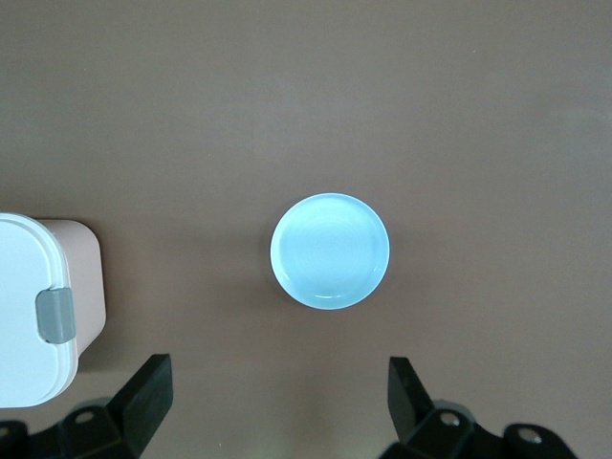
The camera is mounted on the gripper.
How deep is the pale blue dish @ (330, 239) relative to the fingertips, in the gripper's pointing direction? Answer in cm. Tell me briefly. About 42.4 centimetres.
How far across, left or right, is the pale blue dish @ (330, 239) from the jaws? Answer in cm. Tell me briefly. About 5.0 centimetres right, I think.
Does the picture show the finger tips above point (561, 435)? Yes.
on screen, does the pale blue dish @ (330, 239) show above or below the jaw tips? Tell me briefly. The pale blue dish @ (330, 239) appears above the jaw tips in the shot.
